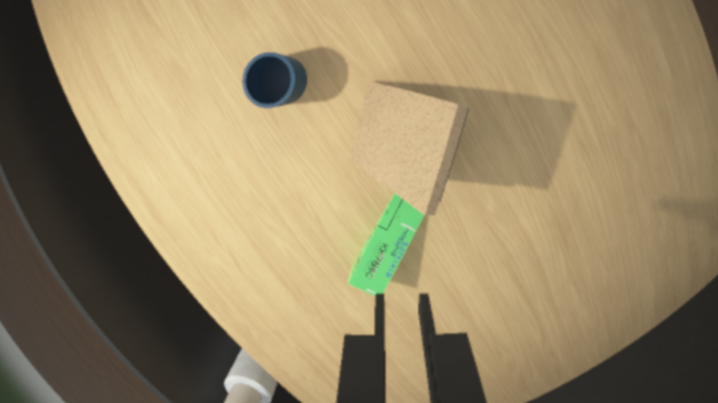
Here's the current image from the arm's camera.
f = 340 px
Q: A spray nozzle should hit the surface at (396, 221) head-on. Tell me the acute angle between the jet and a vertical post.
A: 20 deg.
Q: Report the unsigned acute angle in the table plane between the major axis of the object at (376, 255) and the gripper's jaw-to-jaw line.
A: 62 deg.
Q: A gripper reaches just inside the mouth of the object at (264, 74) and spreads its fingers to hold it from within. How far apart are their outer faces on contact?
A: 49 mm.
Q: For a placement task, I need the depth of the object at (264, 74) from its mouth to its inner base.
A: 42 mm.
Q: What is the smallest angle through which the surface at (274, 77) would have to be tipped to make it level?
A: 0 deg.
